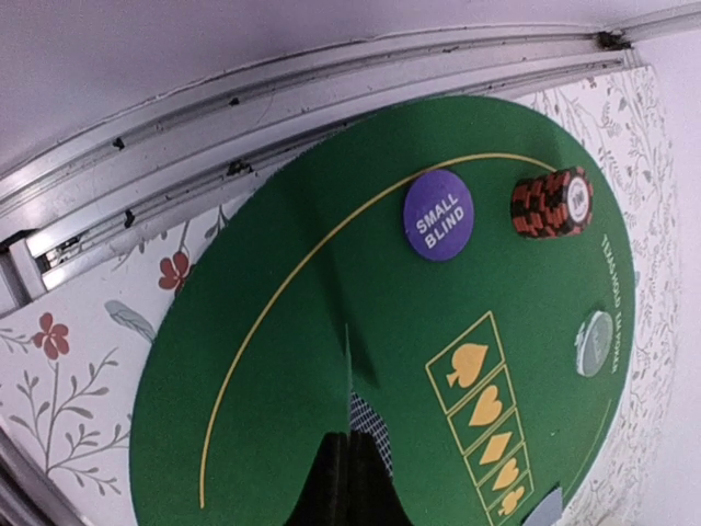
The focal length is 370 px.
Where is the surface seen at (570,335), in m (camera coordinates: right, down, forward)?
(0.181, 0.063, 0.263)

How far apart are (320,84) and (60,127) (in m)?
0.148

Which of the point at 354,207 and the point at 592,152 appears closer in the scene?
the point at 354,207

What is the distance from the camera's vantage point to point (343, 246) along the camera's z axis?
16.8 cm

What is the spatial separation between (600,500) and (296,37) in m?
0.695

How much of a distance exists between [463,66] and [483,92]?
4.3cm

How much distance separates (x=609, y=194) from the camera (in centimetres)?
27.5

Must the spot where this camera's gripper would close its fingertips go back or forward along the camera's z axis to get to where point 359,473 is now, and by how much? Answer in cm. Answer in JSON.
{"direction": "back", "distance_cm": 2.3}

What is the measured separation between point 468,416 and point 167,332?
187mm

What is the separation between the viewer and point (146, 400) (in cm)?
13.6

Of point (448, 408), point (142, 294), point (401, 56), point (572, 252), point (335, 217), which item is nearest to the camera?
point (142, 294)

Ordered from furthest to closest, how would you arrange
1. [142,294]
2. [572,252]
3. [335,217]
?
[572,252] → [335,217] → [142,294]

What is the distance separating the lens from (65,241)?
13.4cm

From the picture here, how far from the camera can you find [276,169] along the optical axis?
15.3cm

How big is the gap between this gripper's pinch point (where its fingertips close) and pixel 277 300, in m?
0.078

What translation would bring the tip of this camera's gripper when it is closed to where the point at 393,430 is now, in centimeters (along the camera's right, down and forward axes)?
(2.5, 4.4, 10.0)

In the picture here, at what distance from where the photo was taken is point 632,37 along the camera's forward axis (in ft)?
1.093

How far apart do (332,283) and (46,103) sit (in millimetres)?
158

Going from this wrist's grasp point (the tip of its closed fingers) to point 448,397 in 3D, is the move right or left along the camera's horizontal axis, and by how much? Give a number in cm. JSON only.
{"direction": "right", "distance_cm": 6.0}

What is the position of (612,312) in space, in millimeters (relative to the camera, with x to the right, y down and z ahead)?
(259, 53, 300)

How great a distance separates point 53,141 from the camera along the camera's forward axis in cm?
14.6

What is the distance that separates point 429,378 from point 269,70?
19.7 centimetres

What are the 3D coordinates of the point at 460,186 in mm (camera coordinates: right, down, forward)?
(60, -38, 190)

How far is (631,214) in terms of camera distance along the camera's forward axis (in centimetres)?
30.7

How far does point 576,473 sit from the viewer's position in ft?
1.065

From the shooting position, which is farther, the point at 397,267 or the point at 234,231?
the point at 397,267

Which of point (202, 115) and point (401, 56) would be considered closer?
point (202, 115)
